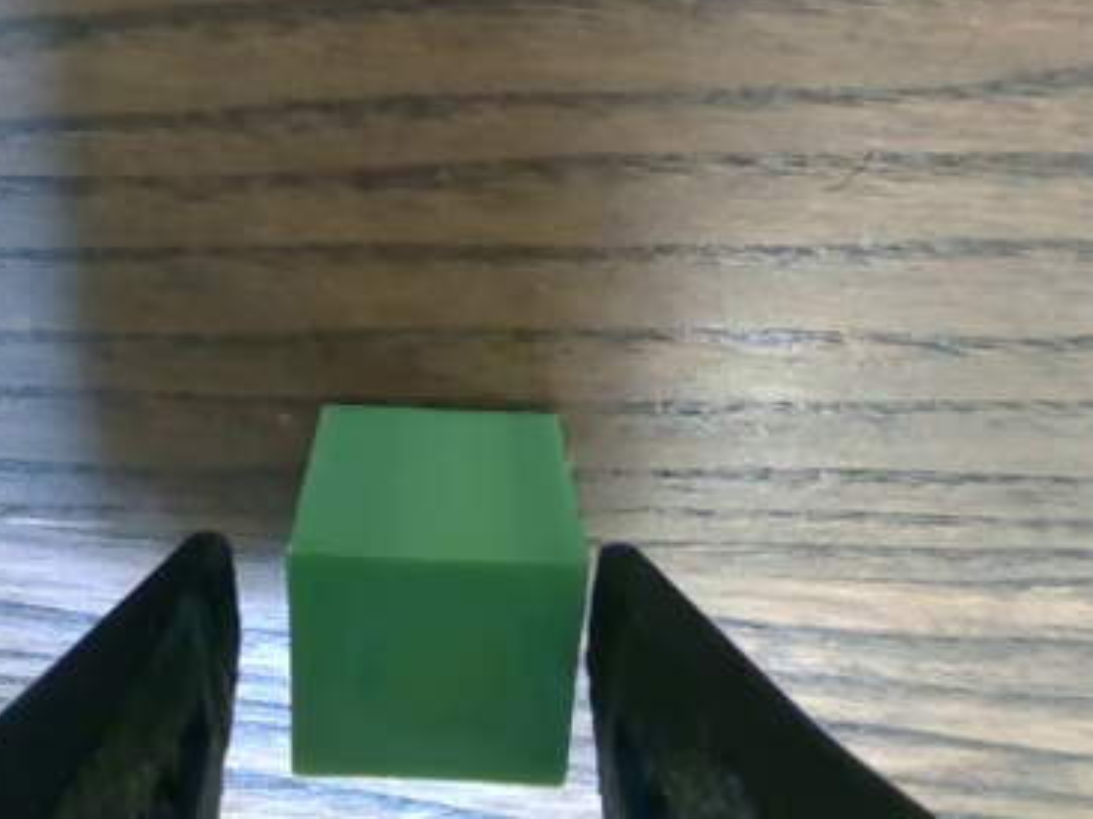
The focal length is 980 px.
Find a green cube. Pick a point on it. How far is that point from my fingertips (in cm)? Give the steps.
Where the fingertips would meet: pixel (409, 592), depth ~ 9.9 cm
Green cube: pixel (442, 555), depth ~ 8.4 cm
Forward = object depth - fingertip depth = 8.4 - 9.9 = -1.5 cm
Right of the fingertips ~ 0.3 cm
Down from the fingertips ~ -0.8 cm
Total distance = sqrt(forward**2 + right**2 + down**2) = sqrt((-1.5)**2 + 0.3**2 + (-0.8)**2) = 1.7 cm
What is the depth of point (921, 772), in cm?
12.6
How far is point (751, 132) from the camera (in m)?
0.10
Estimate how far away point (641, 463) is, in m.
0.11
